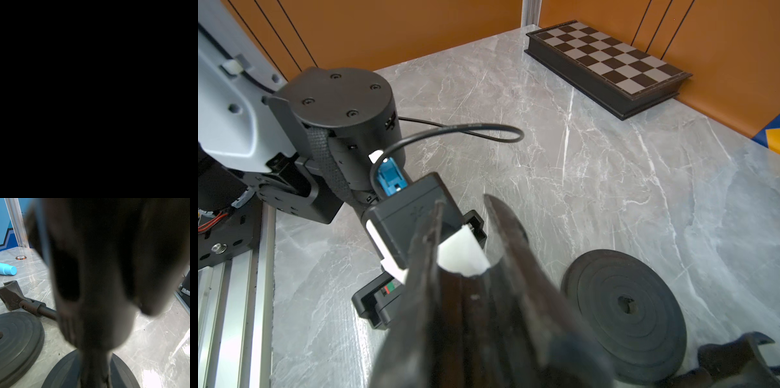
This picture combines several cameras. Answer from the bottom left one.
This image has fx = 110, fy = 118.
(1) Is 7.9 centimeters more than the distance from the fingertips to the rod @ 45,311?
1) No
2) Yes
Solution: 1
